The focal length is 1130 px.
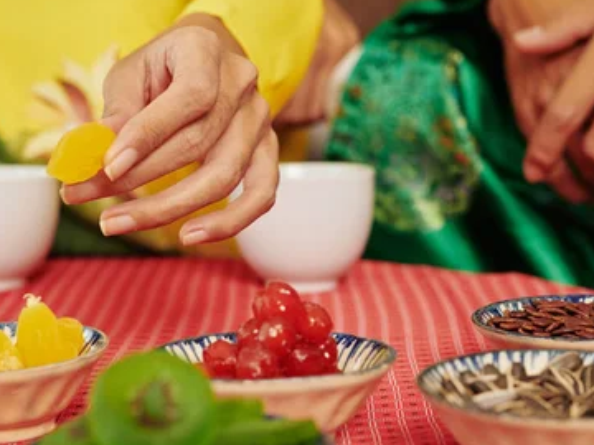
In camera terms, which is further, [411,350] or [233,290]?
[233,290]

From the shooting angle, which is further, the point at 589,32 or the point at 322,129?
the point at 322,129

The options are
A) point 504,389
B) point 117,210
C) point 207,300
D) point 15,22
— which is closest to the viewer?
point 504,389

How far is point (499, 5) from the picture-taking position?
1573 mm

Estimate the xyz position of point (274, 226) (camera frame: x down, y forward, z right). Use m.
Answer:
(0.00, 1.10, -0.02)

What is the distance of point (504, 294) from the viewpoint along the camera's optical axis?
3.49 feet

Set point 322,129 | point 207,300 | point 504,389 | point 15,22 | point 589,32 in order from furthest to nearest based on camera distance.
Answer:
1. point 322,129
2. point 15,22
3. point 589,32
4. point 207,300
5. point 504,389

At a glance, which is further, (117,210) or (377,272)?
(377,272)

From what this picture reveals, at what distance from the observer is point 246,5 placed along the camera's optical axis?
4.19ft

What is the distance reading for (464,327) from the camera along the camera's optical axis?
3.10 feet

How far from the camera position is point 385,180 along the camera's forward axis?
5.54ft

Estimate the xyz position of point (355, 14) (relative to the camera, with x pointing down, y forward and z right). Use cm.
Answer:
(-44, 238, 12)

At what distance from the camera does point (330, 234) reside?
1103mm

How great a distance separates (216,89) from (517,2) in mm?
753

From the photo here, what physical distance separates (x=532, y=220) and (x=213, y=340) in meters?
1.00

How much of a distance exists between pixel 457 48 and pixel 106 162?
956 millimetres

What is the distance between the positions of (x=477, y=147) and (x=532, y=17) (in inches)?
8.1

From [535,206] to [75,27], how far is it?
71cm

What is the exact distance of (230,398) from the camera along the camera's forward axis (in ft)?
1.69

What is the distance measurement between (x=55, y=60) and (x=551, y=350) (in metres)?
1.15

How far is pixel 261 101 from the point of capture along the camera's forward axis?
0.98 metres

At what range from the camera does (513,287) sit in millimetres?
1095

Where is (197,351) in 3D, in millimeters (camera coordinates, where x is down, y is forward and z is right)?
(81, 699, -62)
